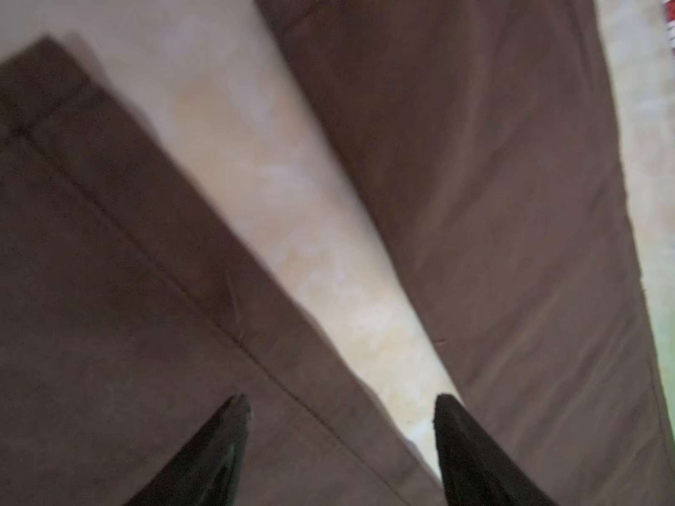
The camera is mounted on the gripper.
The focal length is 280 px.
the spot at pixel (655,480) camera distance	14.1 inches
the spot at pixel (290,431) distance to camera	5.5 inches
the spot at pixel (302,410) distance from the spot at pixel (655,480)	20.1 inches
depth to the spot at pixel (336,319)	5.7 inches
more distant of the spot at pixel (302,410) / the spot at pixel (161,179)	The spot at pixel (302,410)
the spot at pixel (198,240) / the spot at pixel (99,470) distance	3.5 inches
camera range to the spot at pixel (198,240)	4.5 inches
